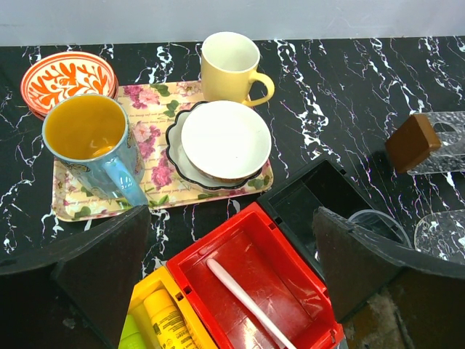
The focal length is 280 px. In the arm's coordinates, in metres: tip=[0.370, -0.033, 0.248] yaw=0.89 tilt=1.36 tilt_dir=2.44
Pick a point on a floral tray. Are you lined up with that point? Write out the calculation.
Floral tray: at (152, 105)
Where the gripper would land, going straight down: (208, 279)
Offset right in the picture ≈ -0.103 m
Offset up in the picture ≈ 0.261 m
Picture right, in the arm's axes = (cos(yaw), sin(yaw)) = (cos(0.89), sin(0.89)) = (0.629, 0.777)
Picture up, in the arm's axes = (-sin(yaw), cos(yaw)) = (-0.777, 0.629)
Move = offset right · picture right + offset up · picture up = -0.103 · (0.629, 0.777) + 0.261 · (-0.777, 0.629) = (-0.268, 0.084) m
Target = tip + move = (0.370, -0.033) + (-0.268, 0.084) = (0.102, 0.051) m
Distance to move = √((-0.268)² + 0.084²) = 0.281 m
Lined up (within 0.02 m)? 0.281 ≥ 0.02, so no
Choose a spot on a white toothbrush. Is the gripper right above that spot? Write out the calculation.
White toothbrush: at (215, 267)
Where the gripper would land, going straight down: (208, 279)
Offset right in the picture ≈ 0.007 m
Offset up in the picture ≈ 0.013 m
Picture right, in the arm's axes = (cos(yaw), sin(yaw)) = (cos(0.89), sin(0.89)) = (0.629, 0.777)
Picture up, in the arm's axes = (-sin(yaw), cos(yaw)) = (-0.777, 0.629)
Move = offset right · picture right + offset up · picture up = 0.007 · (0.629, 0.777) + 0.013 · (-0.777, 0.629) = (-0.006, 0.014) m
Target = tip + move = (0.370, -0.033) + (-0.006, 0.014) = (0.364, -0.019) m
Distance to move = √((-0.006)² + 0.014²) = 0.015 m
Lined up (within 0.02 m)? 0.015 < 0.02, so yes
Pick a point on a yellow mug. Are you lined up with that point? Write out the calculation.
Yellow mug: at (229, 54)
Where the gripper would land, going straight down: (208, 279)
Offset right in the picture ≈ 0.011 m
Offset up in the picture ≈ 0.301 m
Picture right, in the arm's axes = (cos(yaw), sin(yaw)) = (cos(0.89), sin(0.89)) = (0.629, 0.777)
Picture up, in the arm's axes = (-sin(yaw), cos(yaw)) = (-0.777, 0.629)
Move = offset right · picture right + offset up · picture up = 0.011 · (0.629, 0.777) + 0.301 · (-0.777, 0.629) = (-0.227, 0.198) m
Target = tip + move = (0.370, -0.033) + (-0.227, 0.198) = (0.143, 0.165) m
Distance to move = √((-0.227)² + 0.198²) = 0.301 m
Lined up (within 0.02 m)? 0.301 ≥ 0.02, so no
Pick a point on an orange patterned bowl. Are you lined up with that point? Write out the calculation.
Orange patterned bowl: at (63, 75)
Where the gripper would land, going straight down: (208, 279)
Offset right in the picture ≈ -0.227 m
Offset up in the picture ≈ 0.264 m
Picture right, in the arm's axes = (cos(yaw), sin(yaw)) = (cos(0.89), sin(0.89)) = (0.629, 0.777)
Picture up, in the arm's axes = (-sin(yaw), cos(yaw)) = (-0.777, 0.629)
Move = offset right · picture right + offset up · picture up = -0.227 · (0.629, 0.777) + 0.264 · (-0.777, 0.629) = (-0.348, -0.010) m
Target = tip + move = (0.370, -0.033) + (-0.348, -0.010) = (0.022, -0.043) m
Distance to move = √((-0.348)² + (-0.010)²) = 0.348 m
Lined up (within 0.02 m)? 0.348 ≥ 0.02, so no
